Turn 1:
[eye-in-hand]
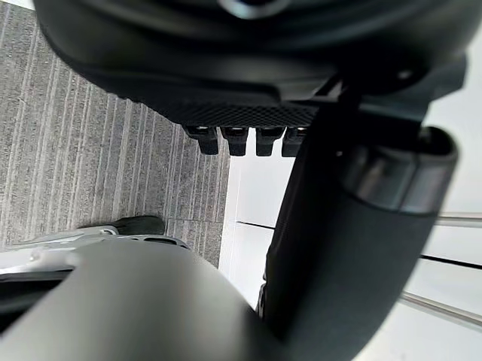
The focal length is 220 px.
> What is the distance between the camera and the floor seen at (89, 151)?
51 cm
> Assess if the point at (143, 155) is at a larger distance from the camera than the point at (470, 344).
yes
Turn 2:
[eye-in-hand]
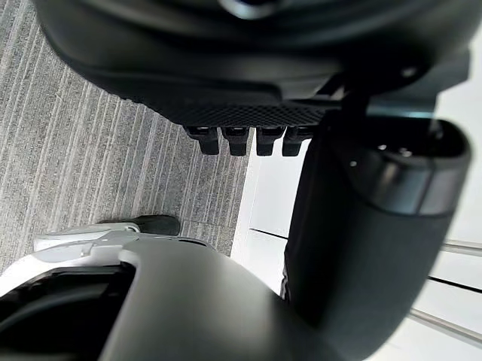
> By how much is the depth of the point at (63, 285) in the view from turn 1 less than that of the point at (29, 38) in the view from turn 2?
39 cm
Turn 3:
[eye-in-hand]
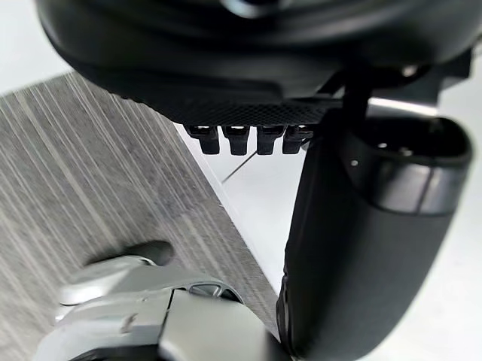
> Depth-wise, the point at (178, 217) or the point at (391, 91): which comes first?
the point at (391, 91)
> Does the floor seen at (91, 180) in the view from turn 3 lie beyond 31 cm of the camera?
yes
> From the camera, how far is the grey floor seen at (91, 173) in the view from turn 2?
51 cm
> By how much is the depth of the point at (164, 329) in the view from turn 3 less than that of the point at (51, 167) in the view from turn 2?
41 cm
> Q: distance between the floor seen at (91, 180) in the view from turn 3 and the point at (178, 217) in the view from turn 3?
22 cm
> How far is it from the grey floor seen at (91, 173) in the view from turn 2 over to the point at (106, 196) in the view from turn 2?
6 cm
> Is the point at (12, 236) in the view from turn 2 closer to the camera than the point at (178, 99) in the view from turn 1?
no
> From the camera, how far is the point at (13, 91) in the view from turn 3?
48 cm
